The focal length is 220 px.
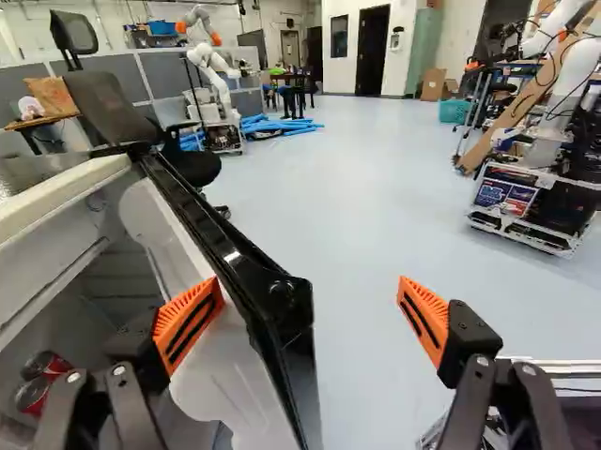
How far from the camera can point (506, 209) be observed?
127.4 centimetres

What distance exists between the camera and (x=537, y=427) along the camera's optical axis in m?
0.078

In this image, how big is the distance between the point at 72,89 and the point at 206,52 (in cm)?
192.6

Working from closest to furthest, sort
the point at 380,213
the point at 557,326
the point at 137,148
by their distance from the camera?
the point at 137,148
the point at 557,326
the point at 380,213

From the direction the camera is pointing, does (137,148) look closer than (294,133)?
Yes

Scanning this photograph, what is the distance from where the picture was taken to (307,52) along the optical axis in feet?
24.546

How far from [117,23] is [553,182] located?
8.900 meters

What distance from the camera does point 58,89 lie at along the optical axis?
6.194ft

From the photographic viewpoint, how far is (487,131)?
1.866 meters

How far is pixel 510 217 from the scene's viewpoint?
4.189 feet

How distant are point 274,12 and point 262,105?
5.277m

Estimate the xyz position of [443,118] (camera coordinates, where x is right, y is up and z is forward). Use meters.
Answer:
(2.318, 2.007, 3.846)

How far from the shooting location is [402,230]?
1508 mm

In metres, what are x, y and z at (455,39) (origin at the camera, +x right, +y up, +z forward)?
(3.684, 4.915, 5.490)

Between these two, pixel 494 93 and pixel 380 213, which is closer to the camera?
pixel 380 213

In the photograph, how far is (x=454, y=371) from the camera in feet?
0.369

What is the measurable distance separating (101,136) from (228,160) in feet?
5.763
